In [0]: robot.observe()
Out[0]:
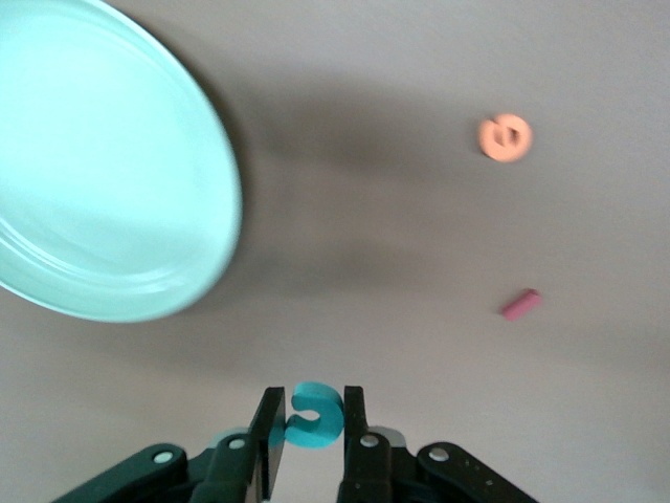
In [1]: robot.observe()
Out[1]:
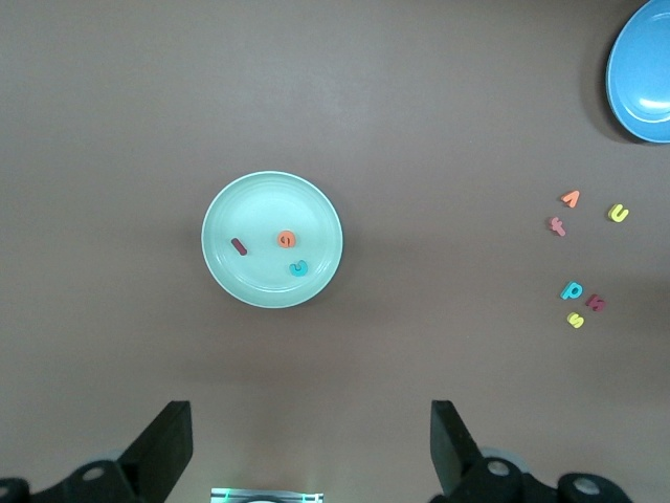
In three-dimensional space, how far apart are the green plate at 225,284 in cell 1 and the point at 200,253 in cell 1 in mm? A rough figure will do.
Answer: 61 mm.
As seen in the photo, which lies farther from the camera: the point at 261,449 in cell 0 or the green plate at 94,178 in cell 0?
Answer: The green plate at 94,178 in cell 0.
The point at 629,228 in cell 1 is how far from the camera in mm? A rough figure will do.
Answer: 633 mm.
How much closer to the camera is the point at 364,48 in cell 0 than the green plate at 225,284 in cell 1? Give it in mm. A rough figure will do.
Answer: 371 mm.
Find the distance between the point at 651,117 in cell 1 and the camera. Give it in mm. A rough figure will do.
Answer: 586 mm.
